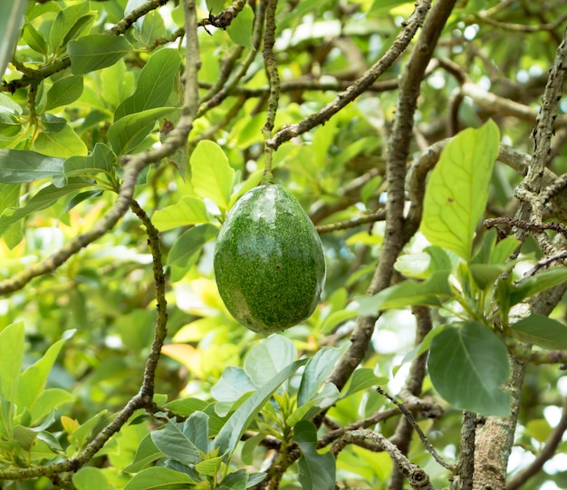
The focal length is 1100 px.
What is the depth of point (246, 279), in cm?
98.6
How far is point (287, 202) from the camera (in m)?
1.023
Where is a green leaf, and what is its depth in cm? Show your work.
Location: (459, 189)
Opposite edges: (441, 245), (486, 122)
Size in the image = √((486 - 441)² + (245 - 122)²) = 131 px
Actual size ≈ 9.6 cm
Depth = focal length · actual size / size in the image = 1100 · 9.6 / 131 = 80.6 cm
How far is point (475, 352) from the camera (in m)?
0.816
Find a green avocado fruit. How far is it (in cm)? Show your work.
Location: (268, 260)
Opposite edges: (264, 186), (273, 331)
Size in the image = √((273 - 264)² + (331 - 186)²) = 145 px
Actual size ≈ 13.1 cm
Depth = focal length · actual size / size in the image = 1100 · 13.1 / 145 = 99.4 cm
